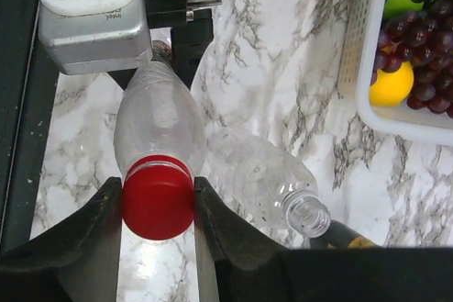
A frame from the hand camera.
Prompt: Determine whether the plain bottle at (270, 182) must be displaced right or left in the image frame to align with the gripper. Format: JSON
Response: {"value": "left"}

Prompt: Horizontally, relative to the plain bottle, is the white fruit basket at (423, 126) left or right in the picture? Format: JSON
Response: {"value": "right"}

Prompt: The white fruit basket at (423, 126) stays put; to reach it, must the red cap at (158, 190) move farther from the camera or closer to it? Format: JSON
Response: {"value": "farther"}

Prompt: Would getting the red cap at (158, 190) to the plain bottle involve moving it closer to the camera or farther from the camera? Format: JSON
Response: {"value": "farther"}

